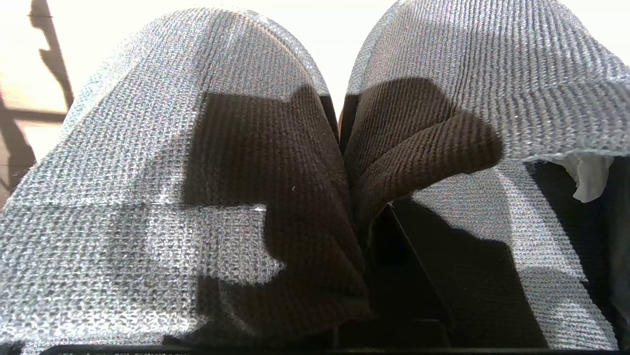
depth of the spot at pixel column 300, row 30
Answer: 36.9 centimetres
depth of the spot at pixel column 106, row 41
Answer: 38.5 centimetres
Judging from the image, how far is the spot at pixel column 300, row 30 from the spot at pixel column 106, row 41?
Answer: 24.0 centimetres
